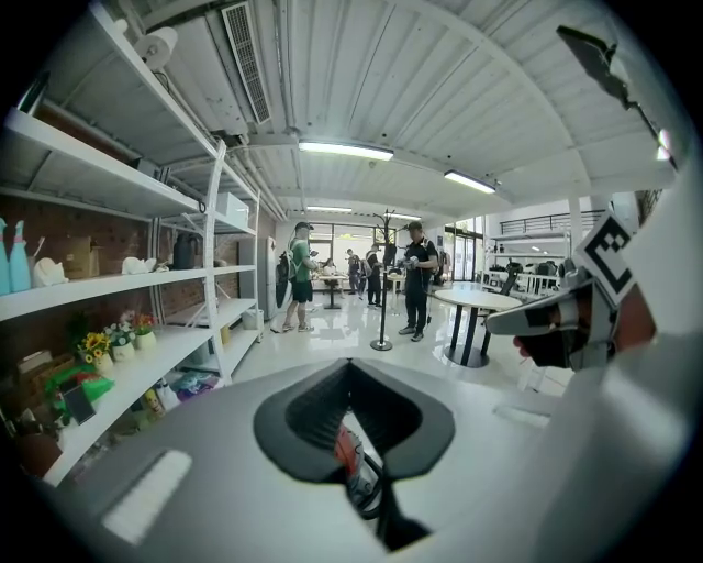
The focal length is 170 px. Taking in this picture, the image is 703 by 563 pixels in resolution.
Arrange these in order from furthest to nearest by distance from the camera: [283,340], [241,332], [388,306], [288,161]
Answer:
[388,306], [288,161], [283,340], [241,332]

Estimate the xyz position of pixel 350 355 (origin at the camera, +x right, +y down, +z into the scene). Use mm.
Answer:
(-6, 811, 1815)

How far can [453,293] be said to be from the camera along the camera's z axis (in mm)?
1792

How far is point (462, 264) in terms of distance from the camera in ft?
16.67

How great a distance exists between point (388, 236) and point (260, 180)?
2.37 metres

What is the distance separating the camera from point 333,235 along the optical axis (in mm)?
5016

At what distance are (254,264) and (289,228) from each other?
370.5 centimetres

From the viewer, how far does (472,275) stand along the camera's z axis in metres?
5.09

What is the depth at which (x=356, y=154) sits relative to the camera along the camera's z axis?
1.79 m

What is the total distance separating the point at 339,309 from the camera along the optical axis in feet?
12.21

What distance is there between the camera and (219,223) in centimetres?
115.6

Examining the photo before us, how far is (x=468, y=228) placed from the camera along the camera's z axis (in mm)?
4866

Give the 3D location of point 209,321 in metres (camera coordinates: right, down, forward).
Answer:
(-0.973, 0.253, 0.925)

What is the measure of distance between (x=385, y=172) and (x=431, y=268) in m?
2.17

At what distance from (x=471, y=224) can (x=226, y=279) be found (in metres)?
6.89

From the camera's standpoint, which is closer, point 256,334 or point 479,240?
point 256,334

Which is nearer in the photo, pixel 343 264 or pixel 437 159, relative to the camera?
pixel 437 159
